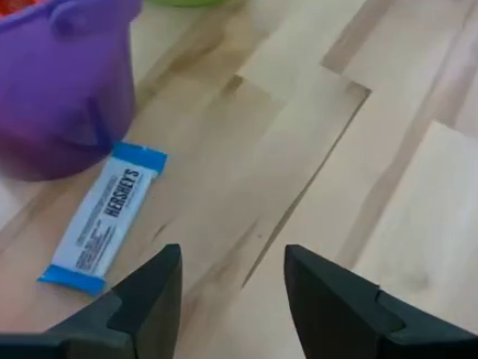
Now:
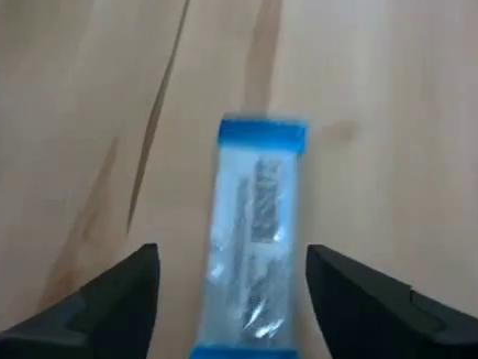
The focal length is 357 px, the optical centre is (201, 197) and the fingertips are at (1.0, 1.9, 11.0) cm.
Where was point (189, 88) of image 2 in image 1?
[314, 210]
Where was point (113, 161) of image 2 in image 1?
[248, 237]
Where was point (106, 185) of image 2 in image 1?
[239, 251]
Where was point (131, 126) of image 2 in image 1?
[268, 217]
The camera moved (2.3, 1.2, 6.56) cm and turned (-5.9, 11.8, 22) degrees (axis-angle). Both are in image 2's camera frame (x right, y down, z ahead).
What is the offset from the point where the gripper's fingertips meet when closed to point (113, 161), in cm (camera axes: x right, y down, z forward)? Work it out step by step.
In image 1: (248, 237)
Lens distortion: small
Corrected for the turn = (248, 237) rotated by (5.9, -11.8, -22) degrees = (180, 194)
Disparity in x = 180 − 113 = 67 px
Pixels from centre = 180 − 201 = -21 px
Depth = (focal length × move right − pixels from centre × move ahead) / disparity = (357 × 2.3 − (-21) × 6.56) / 67 = (821.1 − (-137.76)) / 67 = 958.86 / 67 = 14.3 cm
Right of the camera = (x − centre x) × depth / focal length = (113 − 201) × 14.3 / 357 = -3.5 cm
Down from the camera = (y − centre y) × depth / focal length = (161 − 197) × 14.3 / 357 = -1.4 cm
Offset = (right, down, depth) − fingertips = (-3.5, -1.4, 14.3) − (1.0, 1.9, 11.0) = (-4.5, -3.3, 3.3) cm
Would closing now pinch that exact spot? no
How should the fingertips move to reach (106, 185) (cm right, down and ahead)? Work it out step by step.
In image 1: (239, 251)
Lens distortion: small
Corrected for the turn = (239, 251) rotated by (5.9, -11.8, -22) degrees = (177, 210)
Disparity in x = 177 − 106 = 71 px
Pixels from centre = 177 − 201 = -24 px
Depth = (focal length × move right − pixels from centre × move ahead) / disparity = (357 × 2.3 − (-24) × 6.56) / 71 = (821.1 − (-157.44)) / 71 = 978.54 / 71 = 13.8 cm
Right of the camera = (x − centre x) × depth / focal length = (106 − 201) × 13.8 / 357 = -3.7 cm
Down from the camera = (y − centre y) × depth / focal length = (185 − 197) × 13.8 / 357 = -0.5 cm
Offset = (right, down, depth) − fingertips = (-3.7, -0.5, 13.8) − (1.0, 1.9, 11.0) = (-4.7, -2.4, 2.8) cm
Would closing now pinch that exact spot? no
